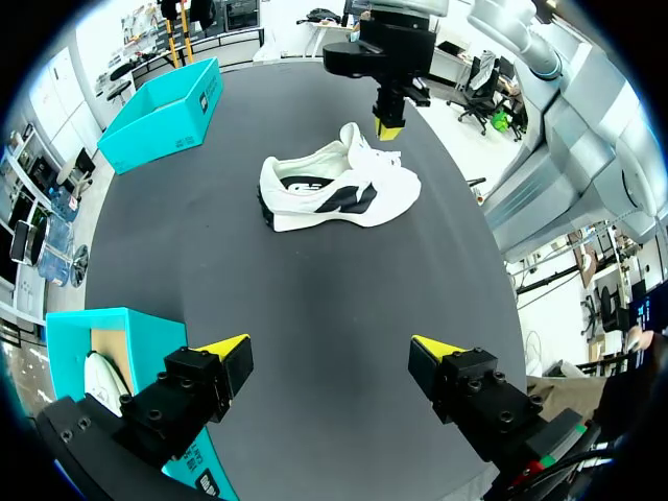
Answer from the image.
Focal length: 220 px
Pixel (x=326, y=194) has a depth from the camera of 12.1 in.
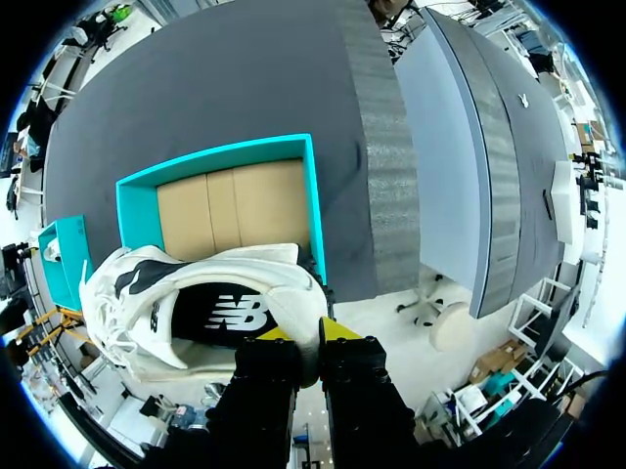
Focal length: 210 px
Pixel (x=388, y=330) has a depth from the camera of 54.3 in.
